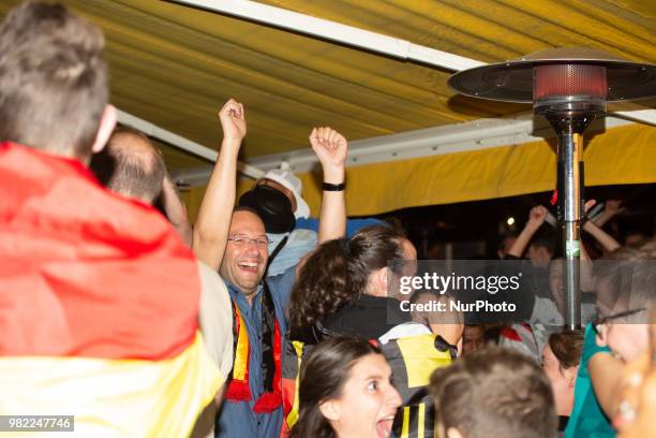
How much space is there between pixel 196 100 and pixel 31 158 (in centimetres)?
339

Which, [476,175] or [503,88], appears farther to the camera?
[476,175]

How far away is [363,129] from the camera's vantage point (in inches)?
192

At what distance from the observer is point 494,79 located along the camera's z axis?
325 cm

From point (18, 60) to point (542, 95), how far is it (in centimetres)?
208

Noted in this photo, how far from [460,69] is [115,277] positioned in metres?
2.24

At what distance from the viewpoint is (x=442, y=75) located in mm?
3889

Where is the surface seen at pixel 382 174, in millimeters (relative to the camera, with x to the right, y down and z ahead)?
(314, -258, 5094)

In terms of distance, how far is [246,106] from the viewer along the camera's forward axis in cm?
472

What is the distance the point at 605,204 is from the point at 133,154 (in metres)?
4.04

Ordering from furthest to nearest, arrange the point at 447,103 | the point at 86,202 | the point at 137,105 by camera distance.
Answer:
the point at 137,105
the point at 447,103
the point at 86,202

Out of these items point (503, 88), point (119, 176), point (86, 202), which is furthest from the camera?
point (503, 88)

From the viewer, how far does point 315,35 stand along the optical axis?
337 cm

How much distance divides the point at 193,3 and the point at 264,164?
2423 mm

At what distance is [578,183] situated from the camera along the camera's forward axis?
3121mm

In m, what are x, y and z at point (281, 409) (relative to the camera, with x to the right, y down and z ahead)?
(-0.18, 0.75, 3.47)

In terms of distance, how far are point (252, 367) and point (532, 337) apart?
192 centimetres

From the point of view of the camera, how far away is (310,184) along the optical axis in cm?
548

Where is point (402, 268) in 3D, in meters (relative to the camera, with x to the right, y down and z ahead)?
(0.28, 0.19, 3.28)

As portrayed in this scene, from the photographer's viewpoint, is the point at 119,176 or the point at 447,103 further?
the point at 447,103

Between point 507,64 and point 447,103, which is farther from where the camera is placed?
point 447,103

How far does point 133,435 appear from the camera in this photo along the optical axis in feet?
4.96

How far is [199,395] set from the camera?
63.1 inches
